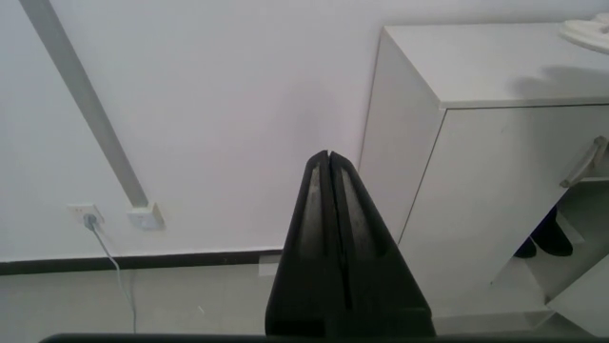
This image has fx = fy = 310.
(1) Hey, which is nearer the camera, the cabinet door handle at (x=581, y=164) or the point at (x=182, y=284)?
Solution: the cabinet door handle at (x=581, y=164)
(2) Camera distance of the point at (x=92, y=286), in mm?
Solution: 1104 millimeters
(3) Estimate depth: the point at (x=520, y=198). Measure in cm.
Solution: 52.1 centimeters
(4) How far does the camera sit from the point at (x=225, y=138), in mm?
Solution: 780 millimeters
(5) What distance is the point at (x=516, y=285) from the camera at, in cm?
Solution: 95.7 centimeters
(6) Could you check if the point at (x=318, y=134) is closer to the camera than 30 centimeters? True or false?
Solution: false
